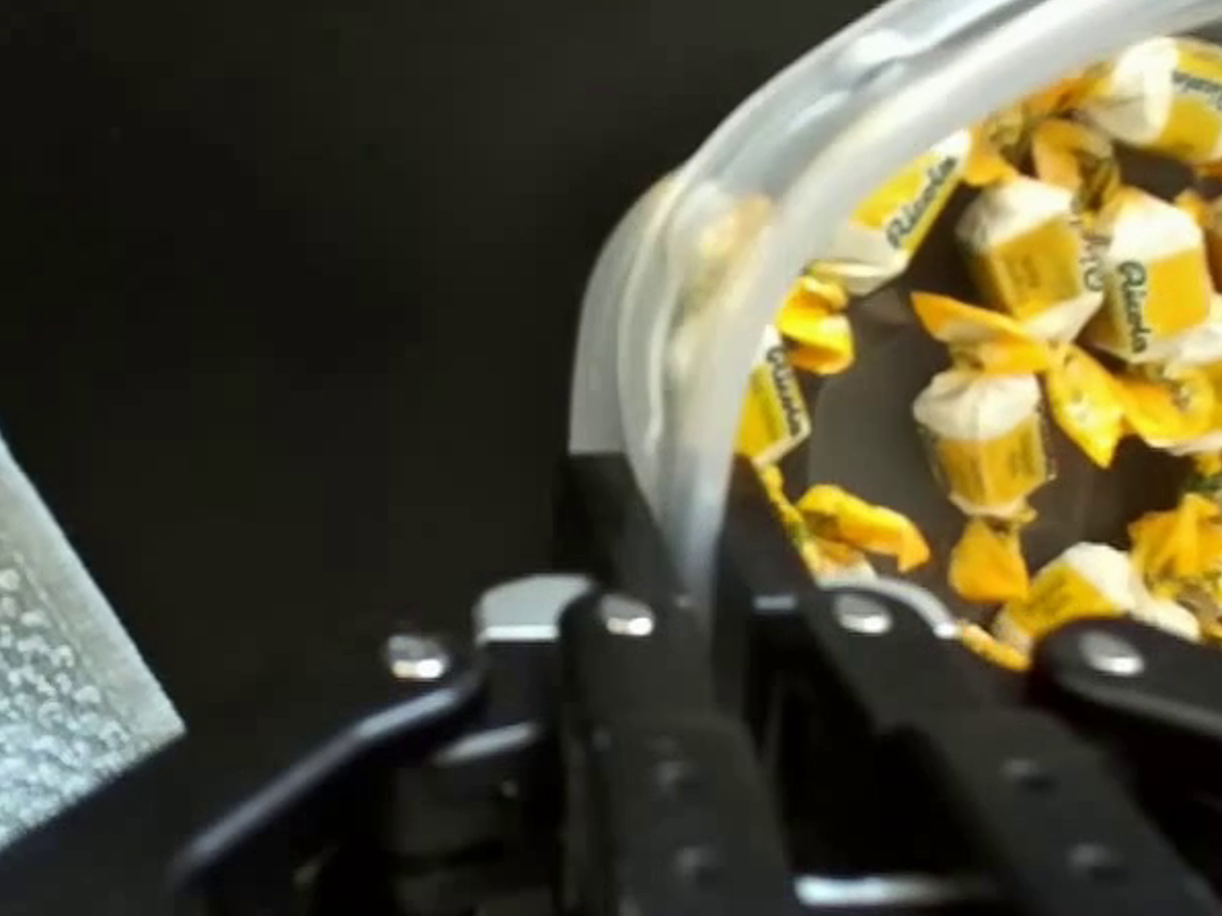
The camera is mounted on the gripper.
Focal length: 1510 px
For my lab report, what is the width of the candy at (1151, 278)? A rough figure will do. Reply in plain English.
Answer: For the candy at (1151, 278), the width is 15 millimeters.
